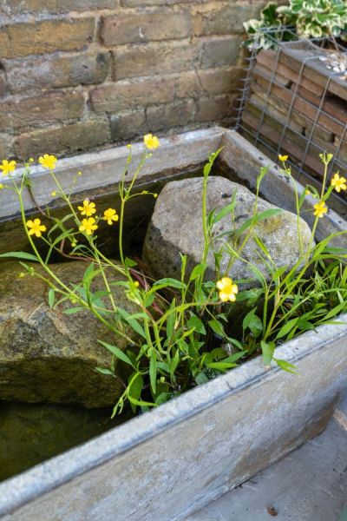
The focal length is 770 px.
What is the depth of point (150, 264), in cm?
139.0
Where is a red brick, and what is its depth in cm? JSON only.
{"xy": [57, 70], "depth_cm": 149.2}
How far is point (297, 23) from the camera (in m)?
1.658
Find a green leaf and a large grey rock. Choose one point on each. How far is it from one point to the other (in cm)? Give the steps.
Green leaf: pixel (258, 218), depth ~ 114.6 cm
Large grey rock: pixel (190, 235), depth ~ 132.6 cm
Offset in the image plane ~ 10.0 cm
Depth offset = 132.6 - 114.6 = 18.0 cm
Total distance = sqrt(offset in the image plane**2 + depth offset**2) = sqrt(10.0**2 + 18.0**2) = 20.6 cm
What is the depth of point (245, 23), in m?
1.651
